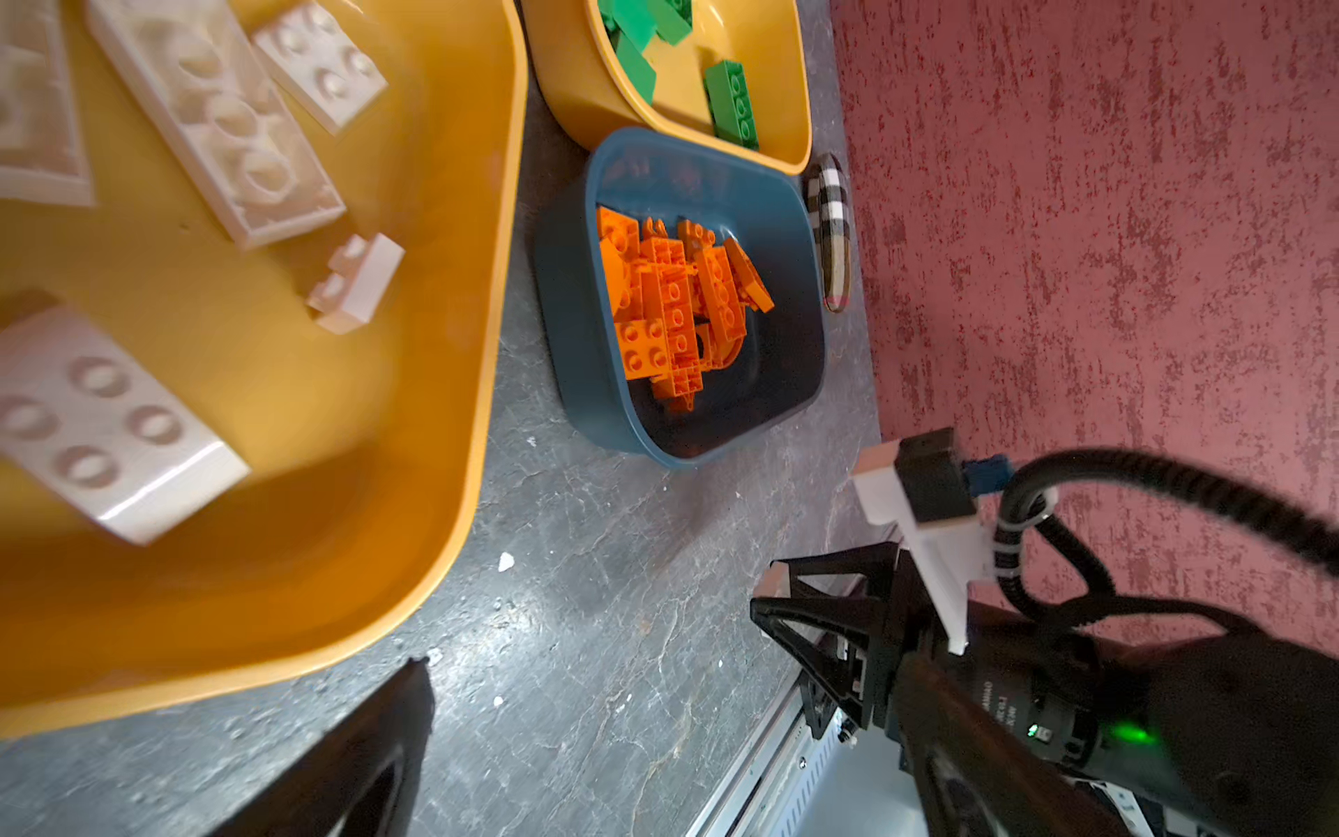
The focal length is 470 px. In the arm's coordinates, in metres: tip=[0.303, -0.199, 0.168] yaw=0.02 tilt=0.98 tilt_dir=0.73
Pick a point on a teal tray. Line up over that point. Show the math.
Teal tray: at (569, 354)
Going straight down, the gripper lands at: (389, 572)
Error right in the picture ≈ 0.071 m
Error up in the picture ≈ 0.096 m
Picture right, in the arm's axes = (cos(yaw), sin(yaw)) = (cos(0.02), sin(0.02)) = (1.000, 0.020)
Picture up, in the arm's axes = (-sin(yaw), cos(yaw)) = (-0.020, 1.000)
Move = error right × picture right + error up × picture up = 0.071 × (1.000, 0.020) + 0.096 × (-0.020, 1.000) = (0.069, 0.097) m
New position = tip + move = (0.303, -0.199) + (0.069, 0.097) = (0.372, -0.102) m
Distance to move = √(0.069² + 0.097²) = 0.119 m
Lined up before the move (within 0.02 m)? 0.119 ≥ 0.02, so no
